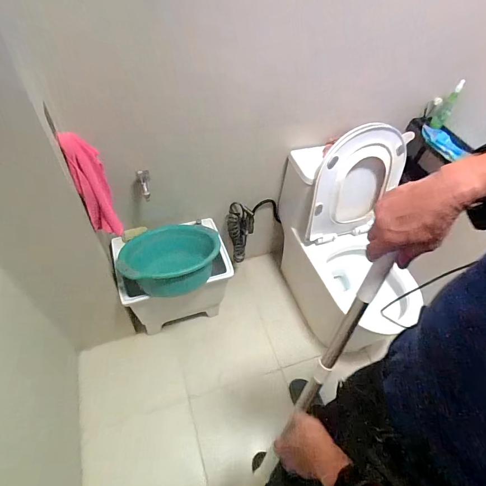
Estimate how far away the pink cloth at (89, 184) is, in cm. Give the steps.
Opposite edges: (72, 132), (112, 234)
True size: about 29.1 cm
Apparent size = sqrt((112 - 72)^2 + (234 - 132)^2) = 110 px
Focal length: about 320 px
Distance from the camera = focal length * true size / apparent size = 320 * 29.1 / 110 = 84.7 cm
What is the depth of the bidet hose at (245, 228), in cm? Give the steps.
Opposite edges: (237, 201), (237, 263)
True size: about 28.3 cm
Apparent size = 263 - 201 = 62 px
Distance from the camera = focal length * true size / apparent size = 320 * 28.3 / 62 = 146.1 cm
